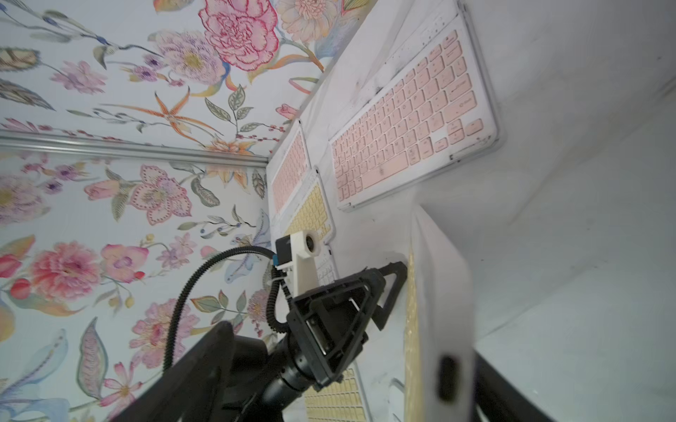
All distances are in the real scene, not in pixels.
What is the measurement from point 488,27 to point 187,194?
30.87 inches

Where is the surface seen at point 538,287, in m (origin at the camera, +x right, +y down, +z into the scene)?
(0.157, 0.060, 0.178)

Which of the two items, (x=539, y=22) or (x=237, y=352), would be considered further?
(x=237, y=352)

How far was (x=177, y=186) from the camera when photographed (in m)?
0.714

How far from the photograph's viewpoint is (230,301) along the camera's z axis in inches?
28.30

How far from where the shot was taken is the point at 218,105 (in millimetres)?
571

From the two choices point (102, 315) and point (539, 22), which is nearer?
point (539, 22)

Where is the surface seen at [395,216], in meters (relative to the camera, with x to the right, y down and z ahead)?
(0.083, 0.016, 0.302)

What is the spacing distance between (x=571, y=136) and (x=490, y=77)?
7.9 cm

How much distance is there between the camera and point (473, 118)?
21.0 centimetres

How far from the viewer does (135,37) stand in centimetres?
39.5

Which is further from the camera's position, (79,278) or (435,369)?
(79,278)

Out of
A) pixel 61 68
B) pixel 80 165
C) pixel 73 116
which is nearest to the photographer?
pixel 61 68

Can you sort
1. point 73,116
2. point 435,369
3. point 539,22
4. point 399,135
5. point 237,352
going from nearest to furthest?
point 435,369, point 539,22, point 237,352, point 399,135, point 73,116

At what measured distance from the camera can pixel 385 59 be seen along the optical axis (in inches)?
12.68

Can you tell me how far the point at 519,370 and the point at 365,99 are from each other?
31.6 centimetres

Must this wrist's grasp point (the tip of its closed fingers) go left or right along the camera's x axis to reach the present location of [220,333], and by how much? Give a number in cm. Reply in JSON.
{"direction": "left", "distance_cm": 4.2}

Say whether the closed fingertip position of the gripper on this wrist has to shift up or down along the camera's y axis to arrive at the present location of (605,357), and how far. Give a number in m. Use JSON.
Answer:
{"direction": "down", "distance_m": 0.041}

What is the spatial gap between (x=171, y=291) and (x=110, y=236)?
0.200 m

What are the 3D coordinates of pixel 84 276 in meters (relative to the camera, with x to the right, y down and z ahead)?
(-0.596, 0.167, 0.571)

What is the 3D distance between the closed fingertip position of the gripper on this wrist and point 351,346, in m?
0.107

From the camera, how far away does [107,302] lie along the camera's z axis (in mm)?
581

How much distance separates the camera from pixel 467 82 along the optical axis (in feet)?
0.702

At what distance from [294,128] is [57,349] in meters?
0.704

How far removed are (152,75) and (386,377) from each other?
0.642 metres

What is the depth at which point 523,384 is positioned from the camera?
0.185 m

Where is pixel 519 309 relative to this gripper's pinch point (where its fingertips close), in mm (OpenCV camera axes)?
(150, 29, 93)
